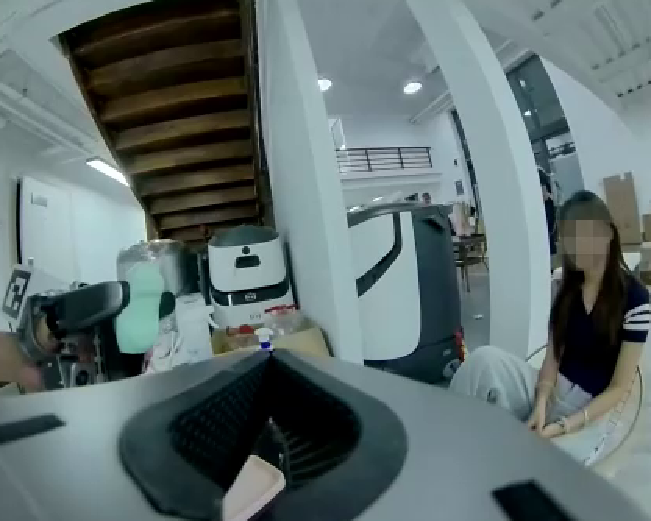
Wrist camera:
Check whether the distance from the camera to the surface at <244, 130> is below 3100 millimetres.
Yes.
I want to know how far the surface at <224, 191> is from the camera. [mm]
2240 millimetres.
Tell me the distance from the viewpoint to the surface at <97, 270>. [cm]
242.8 centimetres.
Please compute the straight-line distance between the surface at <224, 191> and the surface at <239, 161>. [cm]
38.8 centimetres.
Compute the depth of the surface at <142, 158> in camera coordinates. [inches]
62.2 inches.
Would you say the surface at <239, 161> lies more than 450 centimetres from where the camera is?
No.
